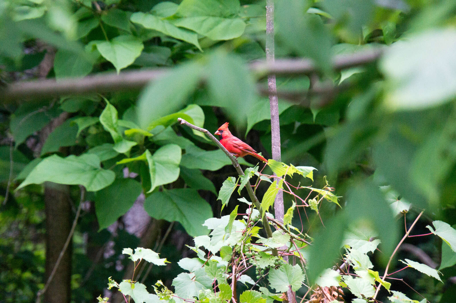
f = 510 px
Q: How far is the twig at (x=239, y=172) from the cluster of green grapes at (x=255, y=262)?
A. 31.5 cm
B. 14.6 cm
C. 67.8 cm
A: A
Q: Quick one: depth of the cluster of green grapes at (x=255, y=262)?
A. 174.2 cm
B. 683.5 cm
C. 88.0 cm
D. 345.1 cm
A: A
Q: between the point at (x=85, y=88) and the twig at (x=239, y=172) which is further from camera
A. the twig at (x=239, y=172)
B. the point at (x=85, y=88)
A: A
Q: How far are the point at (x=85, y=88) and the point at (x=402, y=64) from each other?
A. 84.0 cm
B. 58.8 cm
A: B
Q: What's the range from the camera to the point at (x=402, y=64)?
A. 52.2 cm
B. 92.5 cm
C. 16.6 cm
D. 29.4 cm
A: B
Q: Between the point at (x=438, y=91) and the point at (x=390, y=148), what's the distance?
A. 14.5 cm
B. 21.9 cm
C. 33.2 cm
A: A
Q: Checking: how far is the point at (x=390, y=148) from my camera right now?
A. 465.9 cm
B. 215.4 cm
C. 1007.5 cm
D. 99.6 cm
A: D
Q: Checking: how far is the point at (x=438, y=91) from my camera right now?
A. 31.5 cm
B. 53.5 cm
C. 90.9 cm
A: C
